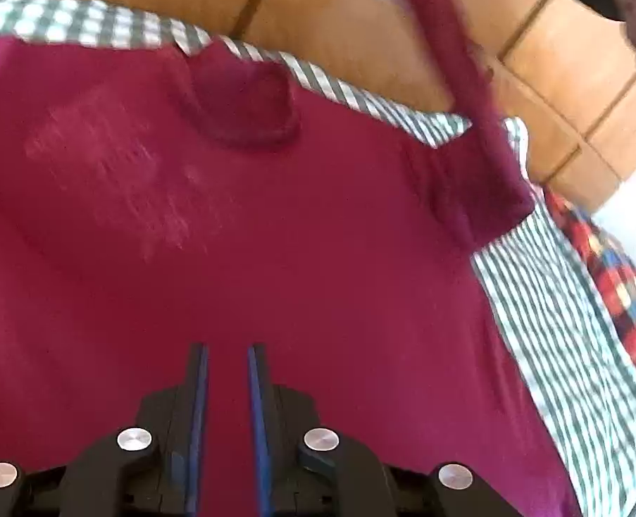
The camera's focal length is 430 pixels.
[request] Order the surface at x=190, y=285 and the surface at x=40, y=432 by distance to the camera: which is closest?
[reply] the surface at x=40, y=432
[request] What distance separates the surface at x=400, y=20 from the camera?
[reply] 50.7 centimetres
[request] Work out which of the surface at x=313, y=242 and the surface at x=111, y=242 is closer to the camera.
[reply] the surface at x=111, y=242
